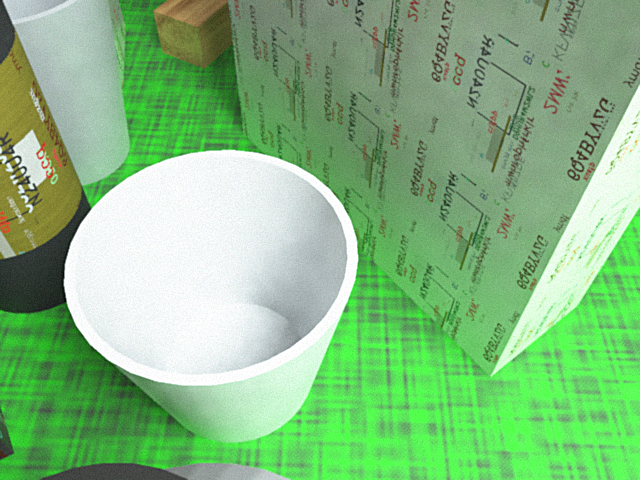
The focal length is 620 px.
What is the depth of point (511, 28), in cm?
16.1
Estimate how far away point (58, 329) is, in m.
0.270
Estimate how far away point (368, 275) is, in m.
0.289
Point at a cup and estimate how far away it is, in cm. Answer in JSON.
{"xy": [215, 286], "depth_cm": 26.4}
